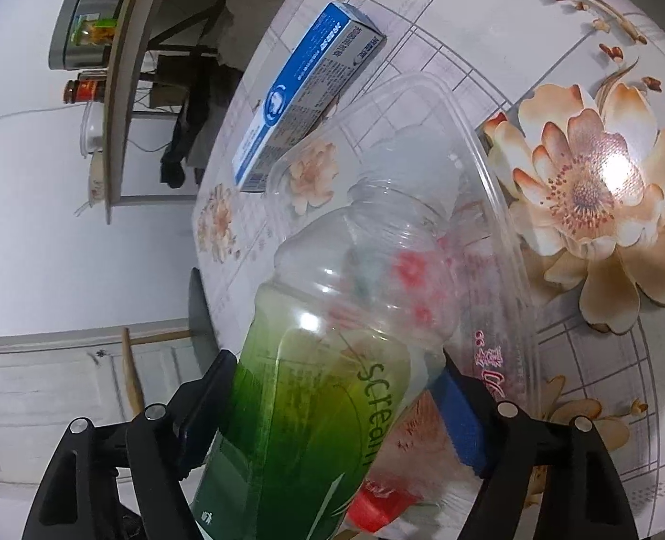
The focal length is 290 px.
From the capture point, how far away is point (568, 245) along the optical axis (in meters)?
0.097

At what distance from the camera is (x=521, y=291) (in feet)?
0.383

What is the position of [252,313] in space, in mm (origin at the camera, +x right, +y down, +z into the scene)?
(-99, 54, 358)

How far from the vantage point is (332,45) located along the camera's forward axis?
0.534 feet

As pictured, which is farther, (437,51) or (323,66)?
(323,66)

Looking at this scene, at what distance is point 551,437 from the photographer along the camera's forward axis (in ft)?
0.195

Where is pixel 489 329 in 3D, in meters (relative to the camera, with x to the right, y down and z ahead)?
(0.079, 0.029, 0.130)

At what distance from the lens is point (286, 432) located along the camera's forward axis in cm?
7.4

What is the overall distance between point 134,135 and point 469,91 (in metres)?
1.604

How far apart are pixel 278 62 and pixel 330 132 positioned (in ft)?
0.539

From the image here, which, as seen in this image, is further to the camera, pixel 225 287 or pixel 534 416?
pixel 225 287

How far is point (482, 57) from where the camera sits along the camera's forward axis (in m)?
0.113

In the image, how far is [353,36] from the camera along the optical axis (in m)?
0.158

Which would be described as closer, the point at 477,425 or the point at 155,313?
the point at 477,425

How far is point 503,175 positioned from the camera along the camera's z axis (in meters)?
0.120

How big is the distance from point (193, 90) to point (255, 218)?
887 mm

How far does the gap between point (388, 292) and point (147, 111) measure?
5.744ft
